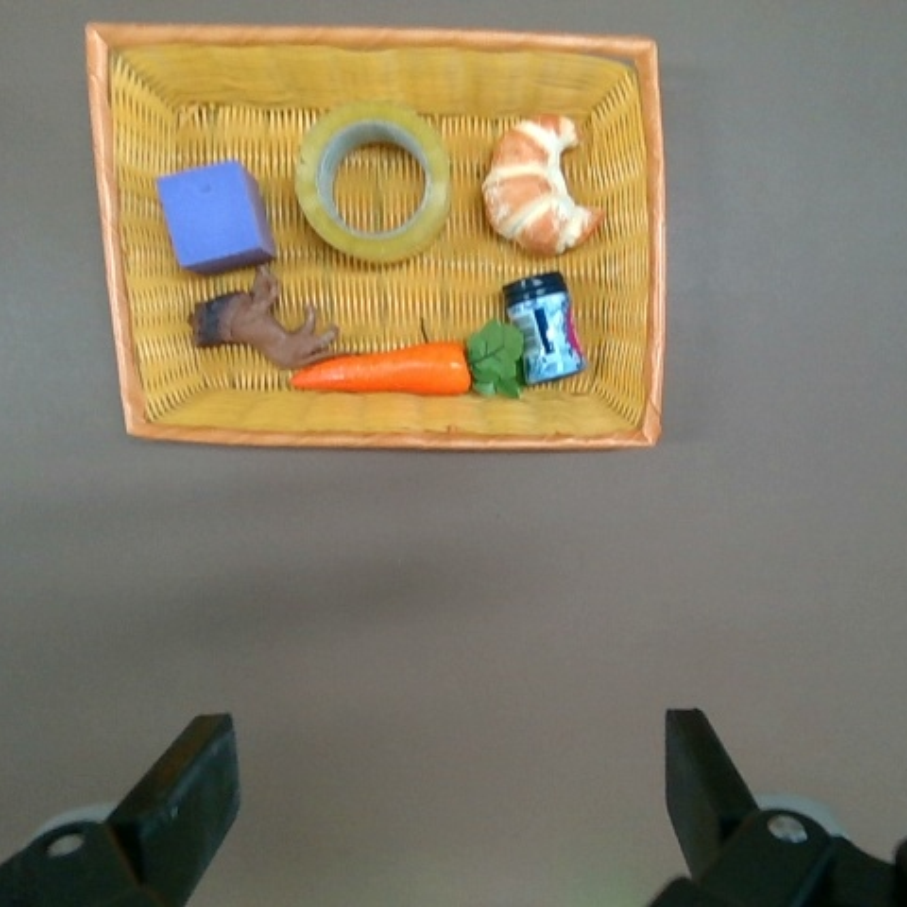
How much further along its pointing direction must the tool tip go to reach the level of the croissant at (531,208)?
39.6 cm

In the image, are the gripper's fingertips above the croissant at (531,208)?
Nope

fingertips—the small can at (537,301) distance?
42.2 cm

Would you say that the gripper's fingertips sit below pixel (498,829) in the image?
Nope

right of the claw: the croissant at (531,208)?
Yep

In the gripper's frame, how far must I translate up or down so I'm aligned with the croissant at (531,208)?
Up: 19.7 cm

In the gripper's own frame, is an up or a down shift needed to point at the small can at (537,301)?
Up

